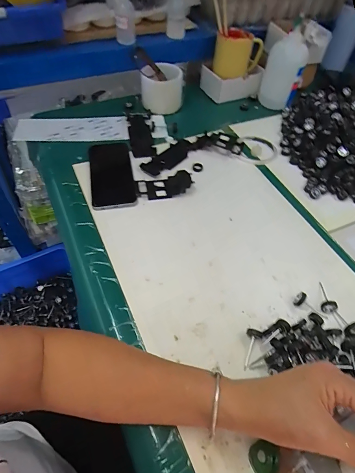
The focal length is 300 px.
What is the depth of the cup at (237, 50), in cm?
69.1
